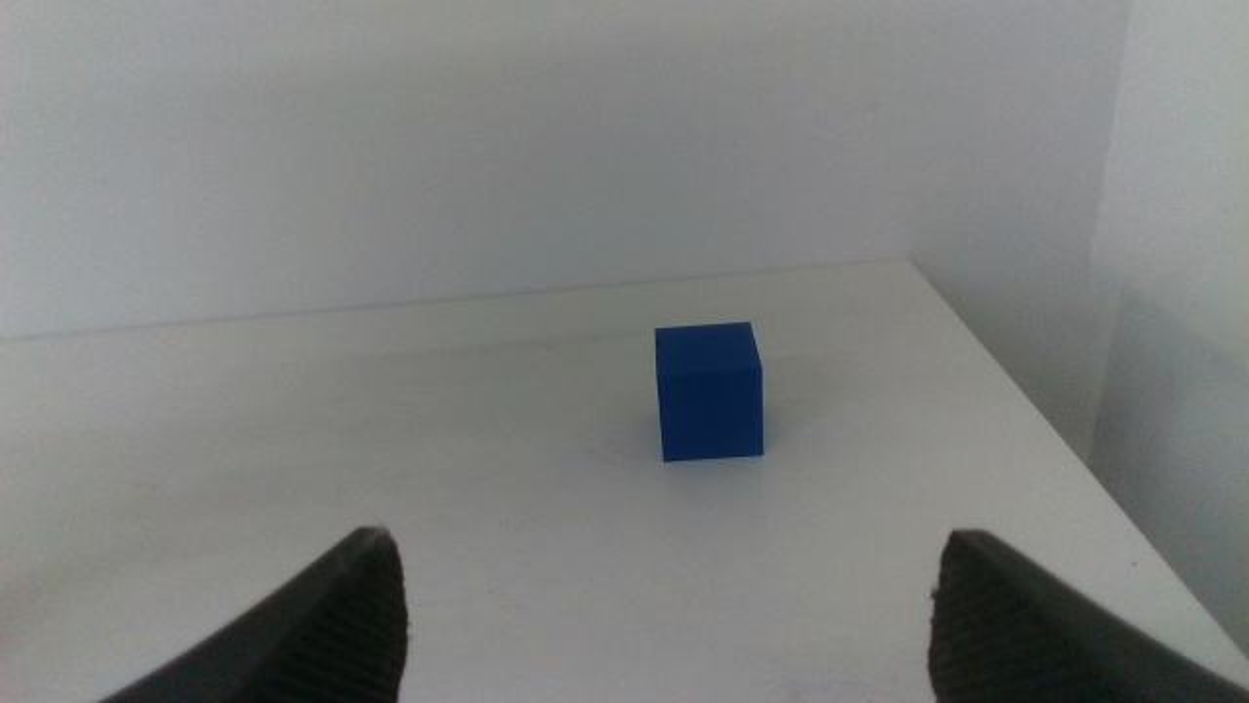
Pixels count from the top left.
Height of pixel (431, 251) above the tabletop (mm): 38
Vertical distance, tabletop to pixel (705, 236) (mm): 32
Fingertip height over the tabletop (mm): 172
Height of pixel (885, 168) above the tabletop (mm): 73
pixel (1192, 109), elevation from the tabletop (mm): 118
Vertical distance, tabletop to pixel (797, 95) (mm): 130
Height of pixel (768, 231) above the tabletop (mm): 32
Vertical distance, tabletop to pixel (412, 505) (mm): 0
